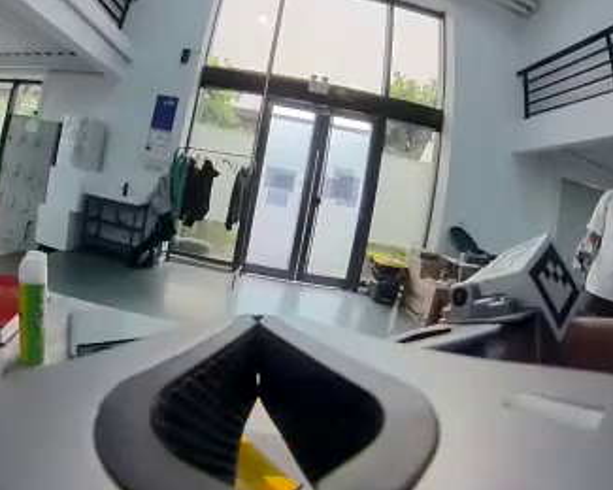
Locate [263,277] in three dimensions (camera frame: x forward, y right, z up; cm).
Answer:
(379.3, -56.5, -44.8)

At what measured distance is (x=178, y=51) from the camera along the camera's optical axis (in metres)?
2.81

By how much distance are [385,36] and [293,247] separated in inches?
132.77

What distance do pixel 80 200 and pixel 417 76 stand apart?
4866mm

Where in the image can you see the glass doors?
(312, 193)

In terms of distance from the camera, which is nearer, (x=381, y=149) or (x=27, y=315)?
(x=27, y=315)

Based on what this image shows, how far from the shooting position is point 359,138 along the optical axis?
3683 millimetres

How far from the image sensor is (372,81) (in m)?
3.55

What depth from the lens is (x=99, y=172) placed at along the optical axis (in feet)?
9.55

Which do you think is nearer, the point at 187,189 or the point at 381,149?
the point at 187,189

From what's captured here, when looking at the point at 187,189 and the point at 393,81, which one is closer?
the point at 187,189

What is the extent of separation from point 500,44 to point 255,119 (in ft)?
13.26

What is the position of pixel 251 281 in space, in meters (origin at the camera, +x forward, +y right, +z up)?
(3.572, -0.674, -0.475)

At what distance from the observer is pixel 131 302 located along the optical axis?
2.24 m

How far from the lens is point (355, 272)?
13.104ft

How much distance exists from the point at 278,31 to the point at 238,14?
653 mm

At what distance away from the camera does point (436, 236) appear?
378.2 cm

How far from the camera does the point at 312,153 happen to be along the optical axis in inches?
142.74
